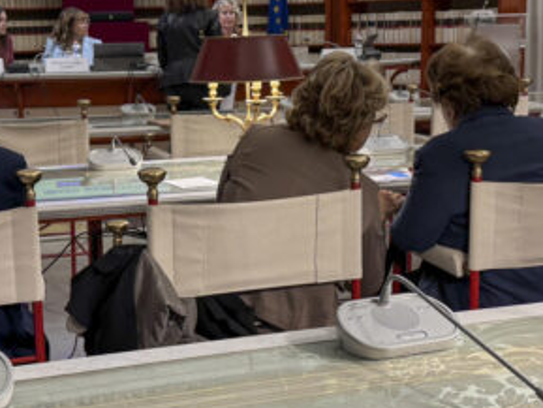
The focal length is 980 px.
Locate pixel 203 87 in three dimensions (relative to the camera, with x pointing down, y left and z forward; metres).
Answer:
(-0.72, 0.42, 6.10)

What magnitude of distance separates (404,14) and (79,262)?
18.8 ft

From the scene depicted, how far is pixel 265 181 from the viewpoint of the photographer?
2.68 m

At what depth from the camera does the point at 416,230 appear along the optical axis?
240 cm

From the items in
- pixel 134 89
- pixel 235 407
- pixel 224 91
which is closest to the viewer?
pixel 235 407

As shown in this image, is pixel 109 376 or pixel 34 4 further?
pixel 34 4

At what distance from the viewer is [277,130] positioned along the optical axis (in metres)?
2.73

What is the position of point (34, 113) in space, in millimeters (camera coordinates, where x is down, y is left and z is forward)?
(-648, 1704, 6994)

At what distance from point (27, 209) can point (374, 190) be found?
3.89 feet

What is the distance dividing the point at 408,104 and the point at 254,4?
5.76 meters

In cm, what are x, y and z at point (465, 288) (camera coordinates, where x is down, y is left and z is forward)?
(21, -47, 240)

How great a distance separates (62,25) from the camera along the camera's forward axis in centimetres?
744

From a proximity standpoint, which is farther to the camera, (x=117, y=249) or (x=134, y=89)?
(x=134, y=89)

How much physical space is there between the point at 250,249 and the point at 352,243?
245mm

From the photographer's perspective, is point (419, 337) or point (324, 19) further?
point (324, 19)

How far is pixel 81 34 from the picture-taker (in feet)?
24.3

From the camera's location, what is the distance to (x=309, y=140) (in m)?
2.74

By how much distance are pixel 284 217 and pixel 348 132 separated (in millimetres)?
755

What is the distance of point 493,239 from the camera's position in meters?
2.13

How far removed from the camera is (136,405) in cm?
126

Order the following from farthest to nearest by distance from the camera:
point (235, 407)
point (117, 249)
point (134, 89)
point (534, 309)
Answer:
point (134, 89) → point (117, 249) → point (534, 309) → point (235, 407)

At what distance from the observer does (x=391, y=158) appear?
154 inches

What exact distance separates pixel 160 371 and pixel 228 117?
255cm
